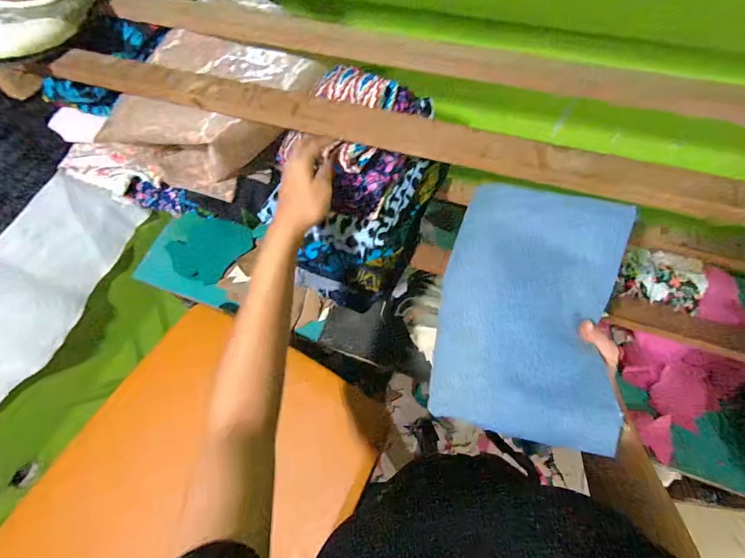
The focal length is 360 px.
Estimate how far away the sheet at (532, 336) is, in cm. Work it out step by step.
Opposite edges: (551, 191), (520, 438)
Actual span ≈ 27.1 cm
Apparent span = √((551 - 520)² + (438 - 191)²) = 249 px
Distance from the camera = focal length × actual span / apparent span = 360 × 27.1 / 249 = 39.2 cm
